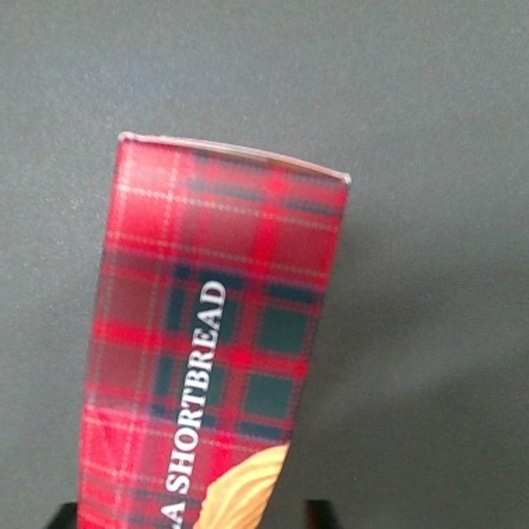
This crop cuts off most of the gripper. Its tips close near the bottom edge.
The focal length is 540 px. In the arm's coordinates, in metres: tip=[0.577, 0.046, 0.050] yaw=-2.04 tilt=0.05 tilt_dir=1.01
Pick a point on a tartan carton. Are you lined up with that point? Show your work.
Tartan carton: at (202, 364)
Going straight down, the gripper lands at: (191, 517)
Offset right in the picture ≈ 0.010 m
Offset up in the picture ≈ 0.059 m
Picture right, in the arm's axes = (cos(yaw), sin(yaw)) = (cos(-2.04), sin(-2.04)) = (-0.452, -0.892)
Picture up, in the arm's axes = (-sin(yaw), cos(yaw)) = (0.892, -0.452)
Move = offset right × picture right + offset up × picture up = 0.010 × (-0.452, -0.892) + 0.059 × (0.892, -0.452) = (0.048, -0.036) m
Target = tip + move = (0.577, 0.046) + (0.048, -0.036) = (0.625, 0.010) m
Distance to move = √(0.048² + (-0.036)²) = 0.060 m
Lined up (within 0.02 m)? 0.060 ≥ 0.02, so no
